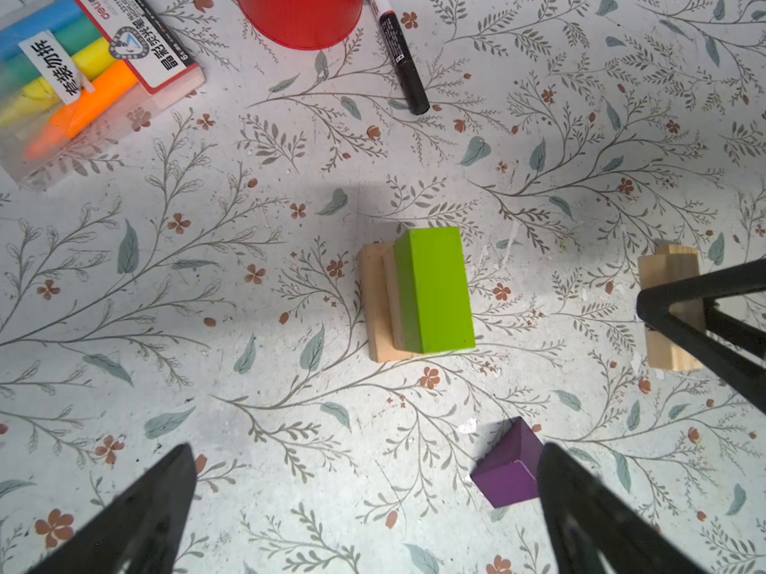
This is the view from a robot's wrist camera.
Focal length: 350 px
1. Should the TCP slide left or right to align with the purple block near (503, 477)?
Right.
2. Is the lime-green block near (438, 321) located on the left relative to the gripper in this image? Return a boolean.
False
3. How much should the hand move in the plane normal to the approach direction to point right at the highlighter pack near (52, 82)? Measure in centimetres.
Left by 20.2 cm / up by 8.8 cm.
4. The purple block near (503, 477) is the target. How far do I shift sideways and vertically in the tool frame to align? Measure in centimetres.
Right by 9.7 cm / down by 14.1 cm.
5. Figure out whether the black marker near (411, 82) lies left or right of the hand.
Right.
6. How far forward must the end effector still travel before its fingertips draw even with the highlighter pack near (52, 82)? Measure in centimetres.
19.5 cm.
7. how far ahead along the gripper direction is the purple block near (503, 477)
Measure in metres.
0.091 m.
